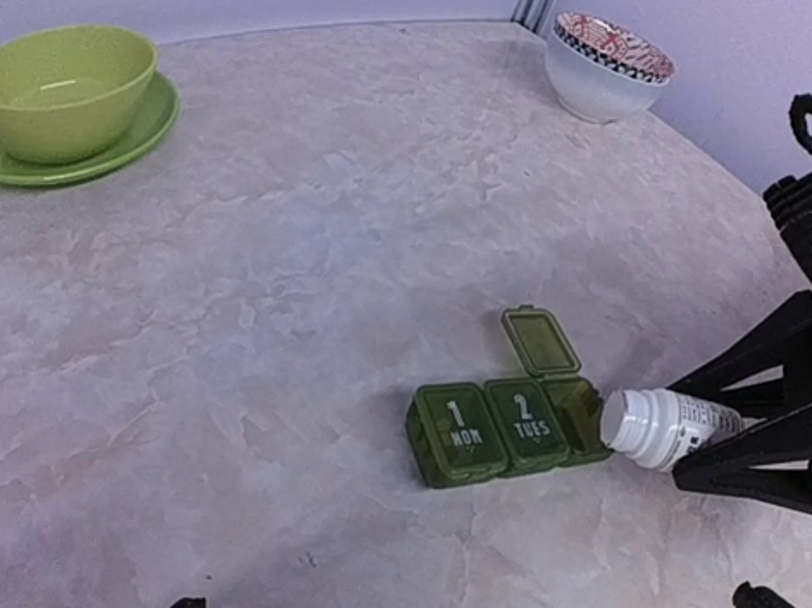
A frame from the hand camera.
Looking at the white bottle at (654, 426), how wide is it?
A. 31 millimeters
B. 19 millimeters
A. 31 millimeters
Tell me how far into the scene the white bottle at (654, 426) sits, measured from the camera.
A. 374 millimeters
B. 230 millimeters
B. 230 millimeters
